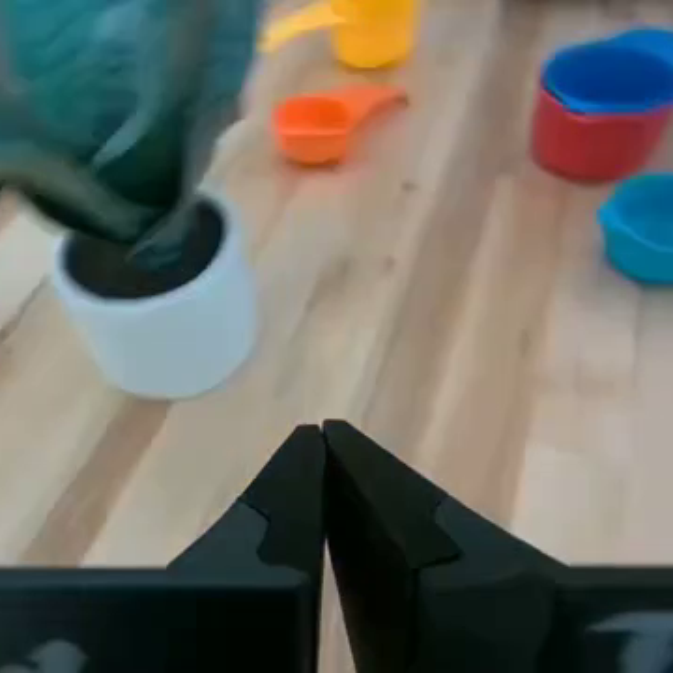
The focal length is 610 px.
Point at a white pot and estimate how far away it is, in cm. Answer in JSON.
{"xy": [171, 339], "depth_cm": 29.0}
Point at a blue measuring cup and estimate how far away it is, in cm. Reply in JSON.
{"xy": [619, 75], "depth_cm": 38.2}
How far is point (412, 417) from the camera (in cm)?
30.2
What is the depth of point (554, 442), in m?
0.285
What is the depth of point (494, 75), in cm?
48.8
